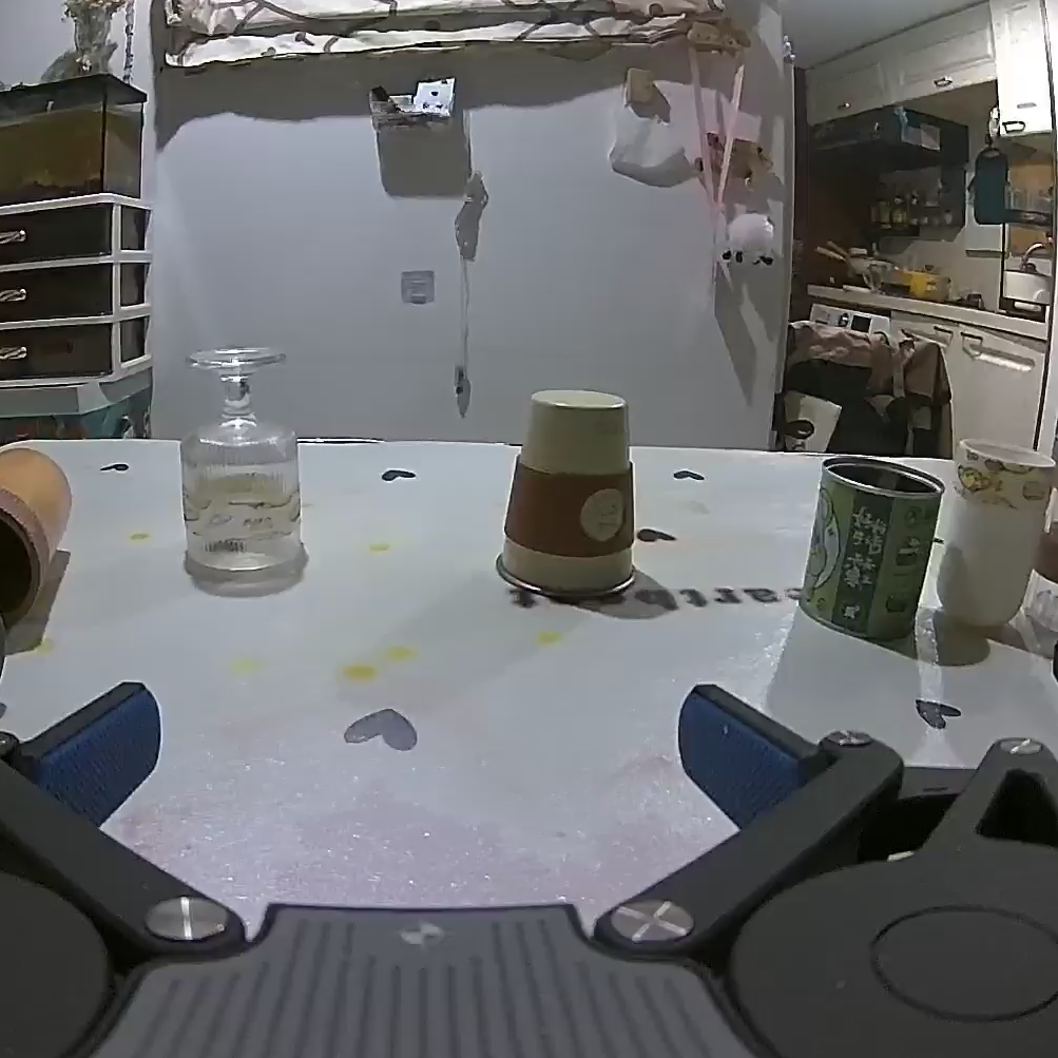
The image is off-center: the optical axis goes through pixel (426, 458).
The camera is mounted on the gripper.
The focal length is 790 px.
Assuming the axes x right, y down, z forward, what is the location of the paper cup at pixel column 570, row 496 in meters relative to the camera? 0.081, -0.006, 0.416
